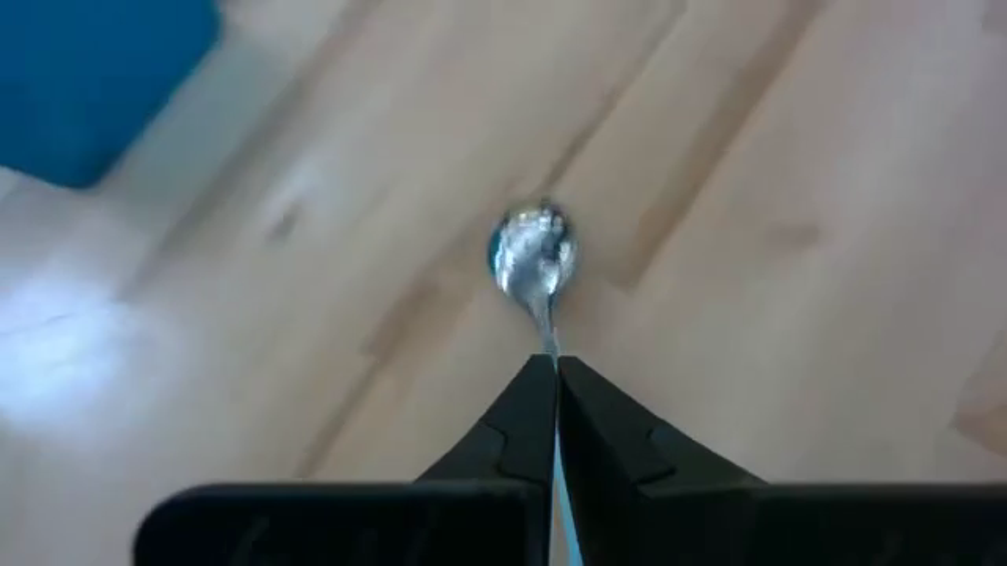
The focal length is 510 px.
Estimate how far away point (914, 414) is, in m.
0.14
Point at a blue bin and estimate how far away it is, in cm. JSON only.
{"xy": [99, 55], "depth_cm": 20.3}
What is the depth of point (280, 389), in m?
0.18
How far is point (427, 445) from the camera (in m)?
0.16
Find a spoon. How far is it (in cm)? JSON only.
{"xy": [532, 242], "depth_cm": 16.3}
